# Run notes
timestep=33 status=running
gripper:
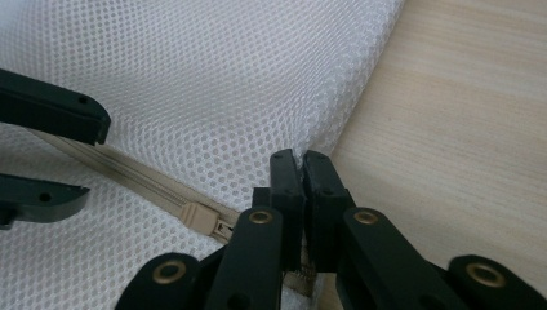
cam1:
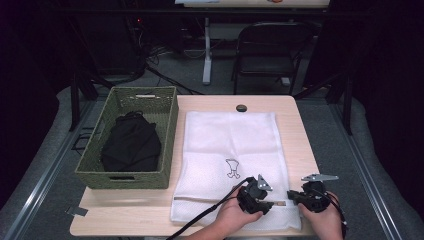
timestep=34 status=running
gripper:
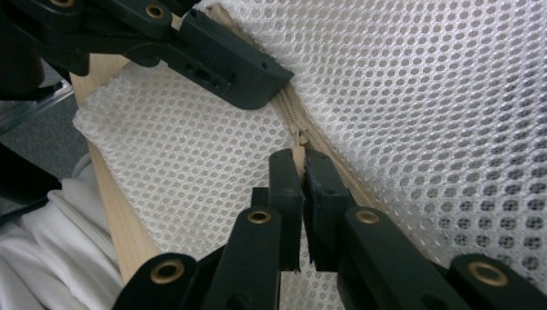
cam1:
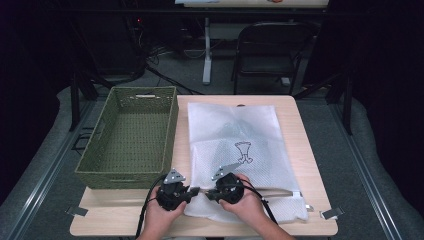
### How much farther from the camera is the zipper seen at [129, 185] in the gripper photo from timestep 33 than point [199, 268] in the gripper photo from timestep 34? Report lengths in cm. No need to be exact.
6

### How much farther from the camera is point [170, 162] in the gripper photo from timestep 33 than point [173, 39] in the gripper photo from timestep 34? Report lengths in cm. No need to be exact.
2

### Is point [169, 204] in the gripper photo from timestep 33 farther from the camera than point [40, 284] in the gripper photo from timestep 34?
Nope

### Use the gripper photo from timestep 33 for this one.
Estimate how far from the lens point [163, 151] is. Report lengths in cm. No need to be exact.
11

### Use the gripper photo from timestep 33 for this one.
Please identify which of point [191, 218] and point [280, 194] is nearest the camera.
point [280, 194]

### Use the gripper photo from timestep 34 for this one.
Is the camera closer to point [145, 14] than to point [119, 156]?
Yep

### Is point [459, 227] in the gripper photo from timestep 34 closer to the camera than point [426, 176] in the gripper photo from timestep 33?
Yep

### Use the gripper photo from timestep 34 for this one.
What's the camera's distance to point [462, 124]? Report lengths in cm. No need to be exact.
11

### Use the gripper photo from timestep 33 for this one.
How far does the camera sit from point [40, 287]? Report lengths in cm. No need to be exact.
10

